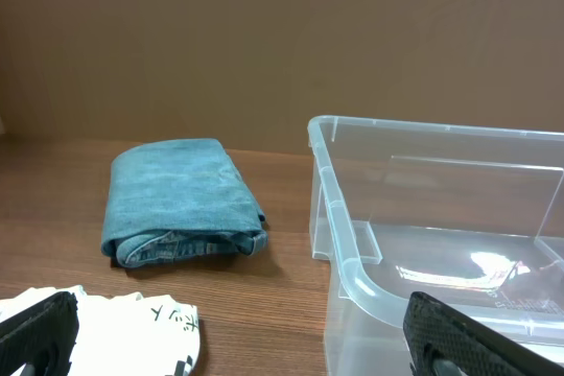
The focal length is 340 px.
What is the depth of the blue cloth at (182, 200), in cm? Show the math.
Physical size ~ 16.3 cm
Edge pixels: (106, 208), (250, 193)
Size in the image = sqrt((250 - 106)**2 + (208 - 193)**2) = 145 px
Depth = focal length * physical size / size in the image = 340 * 16.3 / 145 = 38.2 cm
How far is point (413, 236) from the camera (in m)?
0.412
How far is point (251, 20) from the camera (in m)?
0.516
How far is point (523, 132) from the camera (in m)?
0.365
